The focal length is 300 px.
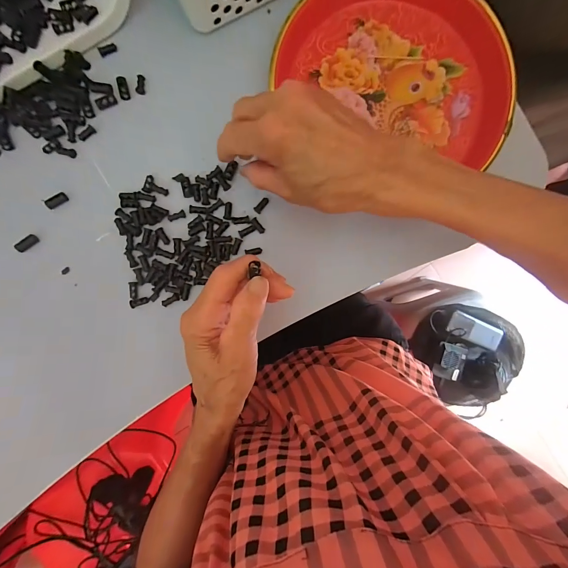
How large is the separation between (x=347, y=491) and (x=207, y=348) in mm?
129

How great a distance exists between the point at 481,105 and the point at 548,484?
0.32 m

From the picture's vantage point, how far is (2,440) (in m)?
0.44

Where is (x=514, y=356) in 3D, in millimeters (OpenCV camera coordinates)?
(567, 178, 726)

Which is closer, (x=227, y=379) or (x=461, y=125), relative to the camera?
(x=227, y=379)

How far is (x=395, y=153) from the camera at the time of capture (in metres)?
0.18

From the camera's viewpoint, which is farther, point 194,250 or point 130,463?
point 130,463

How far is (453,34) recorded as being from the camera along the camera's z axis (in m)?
0.29

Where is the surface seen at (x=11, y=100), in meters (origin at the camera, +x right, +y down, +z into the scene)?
(-0.242, -0.163, 0.263)

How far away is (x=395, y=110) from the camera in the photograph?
0.953 feet

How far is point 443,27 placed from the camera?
0.950 ft

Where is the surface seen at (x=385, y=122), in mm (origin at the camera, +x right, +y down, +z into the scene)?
(100, -158, 290)

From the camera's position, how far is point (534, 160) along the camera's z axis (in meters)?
0.30

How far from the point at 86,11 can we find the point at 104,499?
660 mm

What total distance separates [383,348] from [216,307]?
0.28 metres

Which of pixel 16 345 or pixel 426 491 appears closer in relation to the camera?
pixel 426 491

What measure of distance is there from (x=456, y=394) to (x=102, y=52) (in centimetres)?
84.7

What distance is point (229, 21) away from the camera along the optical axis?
27.7cm

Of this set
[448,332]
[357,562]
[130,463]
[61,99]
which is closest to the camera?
[357,562]

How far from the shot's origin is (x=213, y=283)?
0.21m

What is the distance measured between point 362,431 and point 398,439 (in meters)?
0.04

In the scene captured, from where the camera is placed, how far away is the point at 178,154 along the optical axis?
0.936 ft

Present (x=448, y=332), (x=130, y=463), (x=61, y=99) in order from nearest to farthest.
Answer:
1. (x=61, y=99)
2. (x=130, y=463)
3. (x=448, y=332)
